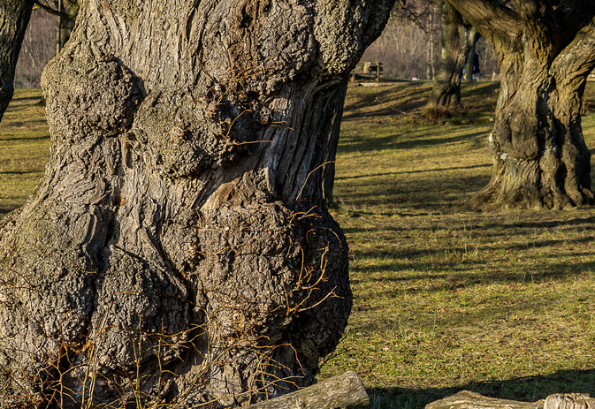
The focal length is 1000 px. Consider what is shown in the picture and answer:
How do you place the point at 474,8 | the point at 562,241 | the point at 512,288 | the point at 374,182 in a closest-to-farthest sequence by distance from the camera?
the point at 512,288
the point at 562,241
the point at 474,8
the point at 374,182

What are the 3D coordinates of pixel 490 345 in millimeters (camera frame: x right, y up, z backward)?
(1546, -1140, -8080)

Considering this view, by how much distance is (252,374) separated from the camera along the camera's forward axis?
5444 mm

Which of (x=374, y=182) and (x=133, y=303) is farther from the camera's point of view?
(x=374, y=182)

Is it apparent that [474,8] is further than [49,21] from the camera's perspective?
No

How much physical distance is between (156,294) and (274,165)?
37.6 inches

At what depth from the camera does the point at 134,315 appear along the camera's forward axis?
520 cm

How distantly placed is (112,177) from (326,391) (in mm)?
2513

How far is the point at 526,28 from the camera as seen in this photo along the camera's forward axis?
15341mm

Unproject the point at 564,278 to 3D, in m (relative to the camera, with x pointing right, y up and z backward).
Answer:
(2.77, -0.78, -10.53)

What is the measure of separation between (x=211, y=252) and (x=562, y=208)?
1112cm

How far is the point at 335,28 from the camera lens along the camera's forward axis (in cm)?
526

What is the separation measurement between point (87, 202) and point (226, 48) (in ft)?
3.62

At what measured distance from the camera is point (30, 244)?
5.28m

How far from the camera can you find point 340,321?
5.71 m

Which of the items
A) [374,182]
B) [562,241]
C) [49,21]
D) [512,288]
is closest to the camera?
[512,288]

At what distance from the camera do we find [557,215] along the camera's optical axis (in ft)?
49.0

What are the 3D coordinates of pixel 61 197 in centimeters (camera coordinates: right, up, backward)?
(-127, 4, -536)

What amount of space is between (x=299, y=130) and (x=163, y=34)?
895mm

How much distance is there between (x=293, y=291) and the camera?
547cm

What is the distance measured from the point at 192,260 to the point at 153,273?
239mm

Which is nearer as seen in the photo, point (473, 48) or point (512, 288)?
point (512, 288)

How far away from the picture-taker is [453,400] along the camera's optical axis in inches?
117
